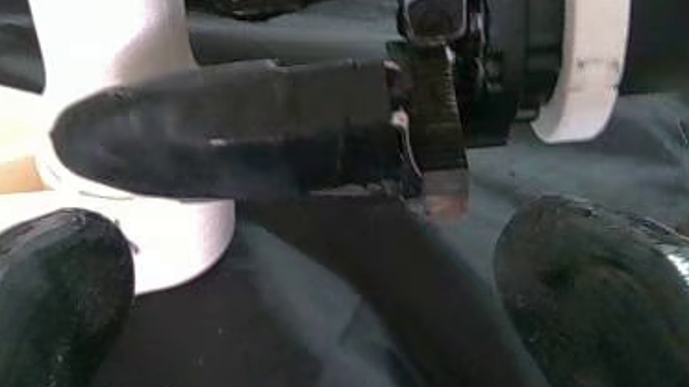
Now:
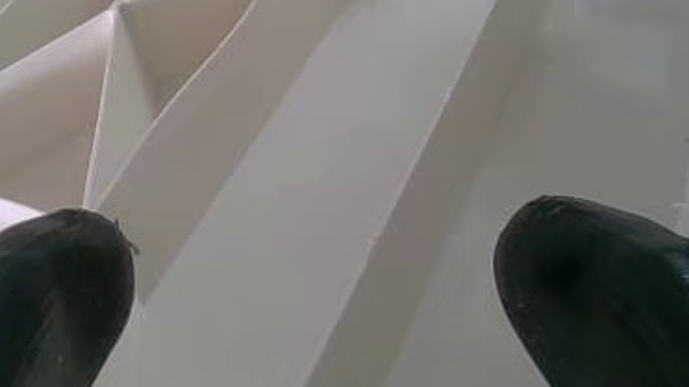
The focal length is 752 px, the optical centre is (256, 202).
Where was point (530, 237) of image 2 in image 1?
on the gripper
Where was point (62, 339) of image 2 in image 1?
on the gripper
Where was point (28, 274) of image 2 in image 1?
on the gripper
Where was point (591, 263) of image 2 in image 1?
on the gripper
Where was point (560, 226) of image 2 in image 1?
on the gripper
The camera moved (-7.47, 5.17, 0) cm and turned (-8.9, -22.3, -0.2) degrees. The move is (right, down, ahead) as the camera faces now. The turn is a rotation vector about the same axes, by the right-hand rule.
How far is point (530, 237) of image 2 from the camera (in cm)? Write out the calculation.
Match in image 1: it moves with the camera, so can't triangulate
Depth ≈ 9.3 cm
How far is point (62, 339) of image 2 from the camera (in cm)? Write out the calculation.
Match in image 1: it moves with the camera, so can't triangulate
Depth ≈ 7.8 cm
